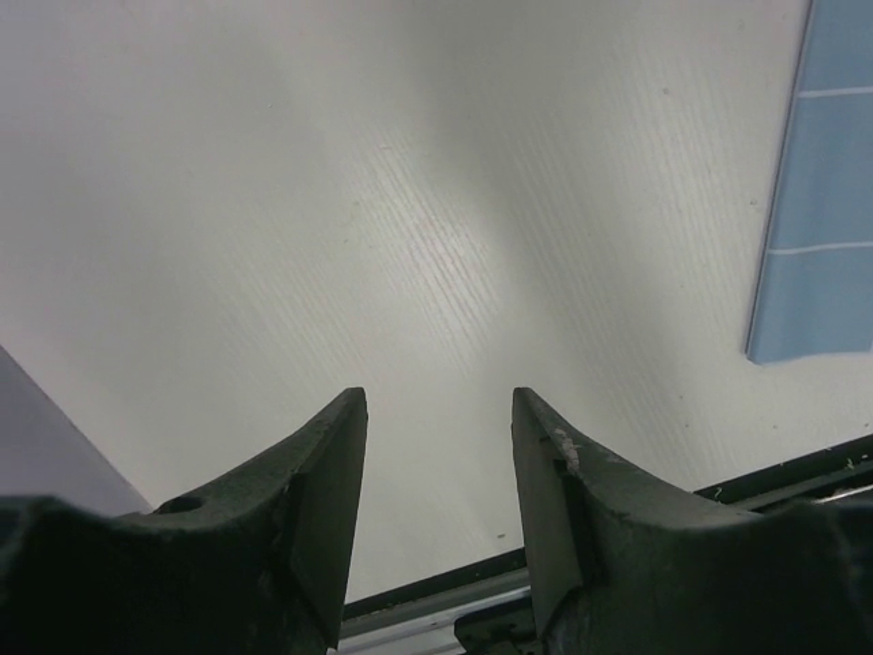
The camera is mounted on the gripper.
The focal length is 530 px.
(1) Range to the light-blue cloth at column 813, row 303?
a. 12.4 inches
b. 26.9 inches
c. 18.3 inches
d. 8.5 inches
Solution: a
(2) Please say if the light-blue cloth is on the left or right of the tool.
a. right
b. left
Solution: a
